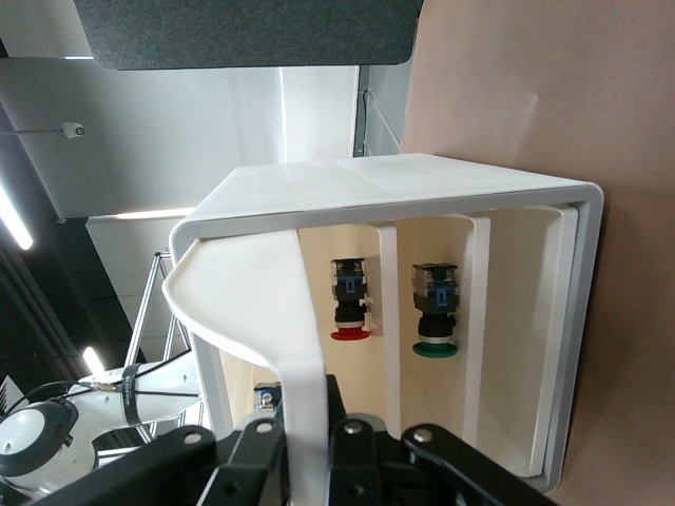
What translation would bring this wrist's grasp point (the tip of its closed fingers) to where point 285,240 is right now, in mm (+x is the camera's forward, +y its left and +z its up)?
(71, 22, 72)

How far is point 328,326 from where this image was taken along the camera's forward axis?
1.325ft

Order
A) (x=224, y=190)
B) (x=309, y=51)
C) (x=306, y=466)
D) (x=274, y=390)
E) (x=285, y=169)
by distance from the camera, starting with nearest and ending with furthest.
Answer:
(x=306, y=466), (x=274, y=390), (x=224, y=190), (x=285, y=169), (x=309, y=51)

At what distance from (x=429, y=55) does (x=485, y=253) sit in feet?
1.361

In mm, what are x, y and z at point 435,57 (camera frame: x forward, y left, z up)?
(564, -131, 278)

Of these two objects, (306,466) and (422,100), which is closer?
(306,466)

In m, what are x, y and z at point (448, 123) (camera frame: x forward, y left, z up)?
(0.538, -0.142, 0.177)

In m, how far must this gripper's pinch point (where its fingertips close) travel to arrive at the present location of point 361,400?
0.251

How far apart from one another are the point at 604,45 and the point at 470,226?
0.154m

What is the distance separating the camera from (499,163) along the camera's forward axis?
426 mm

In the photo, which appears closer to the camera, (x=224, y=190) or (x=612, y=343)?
(x=612, y=343)

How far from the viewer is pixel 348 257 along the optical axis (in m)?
0.402

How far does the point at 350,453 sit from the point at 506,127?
0.387m

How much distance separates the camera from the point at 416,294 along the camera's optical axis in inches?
13.92

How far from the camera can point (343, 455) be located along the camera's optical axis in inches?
4.00

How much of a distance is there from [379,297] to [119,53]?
108.32 inches

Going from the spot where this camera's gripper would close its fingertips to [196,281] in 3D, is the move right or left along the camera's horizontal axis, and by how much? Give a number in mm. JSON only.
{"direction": "left", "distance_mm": 54}

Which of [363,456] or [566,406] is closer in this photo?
[363,456]

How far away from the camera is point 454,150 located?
530mm

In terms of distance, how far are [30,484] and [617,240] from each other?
71.1 cm

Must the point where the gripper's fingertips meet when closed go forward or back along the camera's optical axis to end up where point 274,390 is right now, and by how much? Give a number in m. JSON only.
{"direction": "forward", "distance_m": 0.089}

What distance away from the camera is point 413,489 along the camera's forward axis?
10.8 cm

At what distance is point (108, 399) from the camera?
0.580 metres

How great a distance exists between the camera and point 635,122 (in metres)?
0.261

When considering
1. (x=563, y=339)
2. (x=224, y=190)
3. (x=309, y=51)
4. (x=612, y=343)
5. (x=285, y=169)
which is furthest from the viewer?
(x=309, y=51)

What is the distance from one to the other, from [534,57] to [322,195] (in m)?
0.232

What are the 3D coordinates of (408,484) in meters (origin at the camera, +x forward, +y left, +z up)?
(0.109, -0.018, -0.061)
